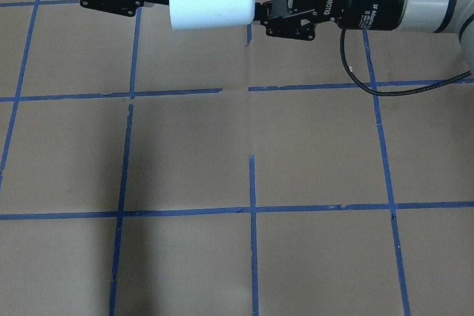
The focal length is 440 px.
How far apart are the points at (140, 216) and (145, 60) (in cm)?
32.2
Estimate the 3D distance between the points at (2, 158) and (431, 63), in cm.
87.3
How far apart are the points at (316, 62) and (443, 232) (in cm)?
38.9
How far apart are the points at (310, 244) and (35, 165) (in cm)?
53.5
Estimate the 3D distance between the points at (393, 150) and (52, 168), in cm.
64.6
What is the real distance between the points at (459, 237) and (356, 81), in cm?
32.6
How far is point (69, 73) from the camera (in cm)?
92.3
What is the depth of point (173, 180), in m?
0.817
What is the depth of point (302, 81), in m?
0.887
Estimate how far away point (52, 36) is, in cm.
96.1
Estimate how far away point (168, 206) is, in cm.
79.6
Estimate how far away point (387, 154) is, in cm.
81.1
